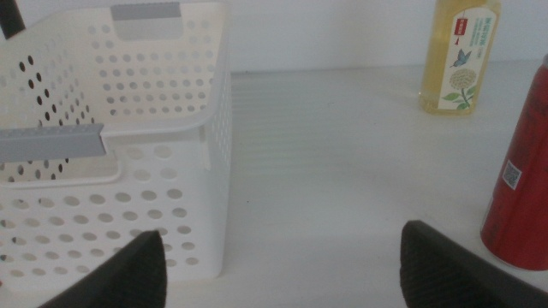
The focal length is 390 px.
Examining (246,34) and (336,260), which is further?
(246,34)

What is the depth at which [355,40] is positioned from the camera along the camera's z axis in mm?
585

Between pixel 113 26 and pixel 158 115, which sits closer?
pixel 113 26

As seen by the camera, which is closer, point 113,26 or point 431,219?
point 431,219

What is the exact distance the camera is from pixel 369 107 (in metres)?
0.51

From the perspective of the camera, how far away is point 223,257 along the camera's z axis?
0.29 m

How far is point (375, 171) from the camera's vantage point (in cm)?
39.2

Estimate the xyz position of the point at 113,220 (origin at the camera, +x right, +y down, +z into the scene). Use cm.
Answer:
(-9.9, 4.1, 24.0)

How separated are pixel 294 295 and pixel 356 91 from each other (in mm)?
354

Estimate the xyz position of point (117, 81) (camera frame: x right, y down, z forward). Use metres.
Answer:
(-0.179, -0.083, 0.447)

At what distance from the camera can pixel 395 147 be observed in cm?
42.7

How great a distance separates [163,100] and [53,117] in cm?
12.4

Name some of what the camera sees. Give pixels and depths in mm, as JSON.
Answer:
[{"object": "can", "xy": [523, 179], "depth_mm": 255}, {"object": "dustbin", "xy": [185, 162], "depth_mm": 220}]

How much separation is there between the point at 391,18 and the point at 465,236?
1.192ft

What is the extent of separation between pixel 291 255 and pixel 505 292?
0.768 ft

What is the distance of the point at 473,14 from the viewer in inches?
15.94

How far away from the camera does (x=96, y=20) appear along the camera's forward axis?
0.41 metres

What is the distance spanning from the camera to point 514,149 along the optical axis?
0.26 meters
